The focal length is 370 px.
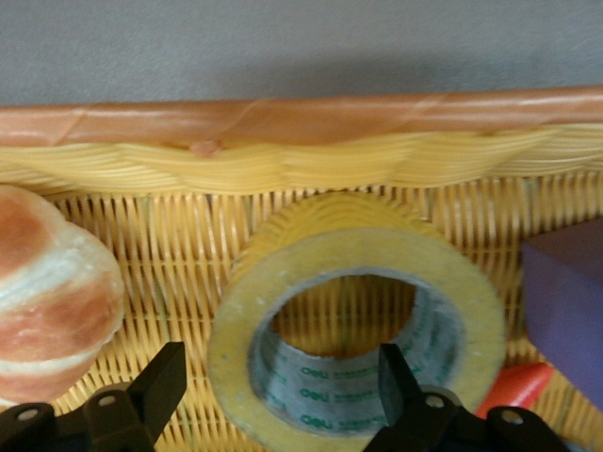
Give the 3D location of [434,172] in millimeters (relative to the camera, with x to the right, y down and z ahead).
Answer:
(52, -23, 146)

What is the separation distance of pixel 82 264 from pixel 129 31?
0.095m

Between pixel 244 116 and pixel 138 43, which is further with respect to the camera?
pixel 138 43

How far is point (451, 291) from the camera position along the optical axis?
13.0 centimetres

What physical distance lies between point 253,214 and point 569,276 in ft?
0.442

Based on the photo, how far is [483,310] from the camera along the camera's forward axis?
133mm

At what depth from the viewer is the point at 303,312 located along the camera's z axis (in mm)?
189

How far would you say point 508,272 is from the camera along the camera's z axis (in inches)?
7.14

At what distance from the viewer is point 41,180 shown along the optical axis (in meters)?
0.139

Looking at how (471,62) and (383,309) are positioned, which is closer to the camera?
(471,62)

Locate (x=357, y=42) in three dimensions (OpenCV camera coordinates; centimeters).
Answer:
(2.2, -7.8, 15.0)

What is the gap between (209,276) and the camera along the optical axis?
179 millimetres

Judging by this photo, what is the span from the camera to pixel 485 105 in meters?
0.102

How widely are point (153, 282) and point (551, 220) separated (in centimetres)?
19.4

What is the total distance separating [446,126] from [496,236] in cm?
9.4

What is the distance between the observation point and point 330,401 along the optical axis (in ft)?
0.561

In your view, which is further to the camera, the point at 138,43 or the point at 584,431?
the point at 584,431

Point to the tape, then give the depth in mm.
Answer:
(353, 325), 192 mm
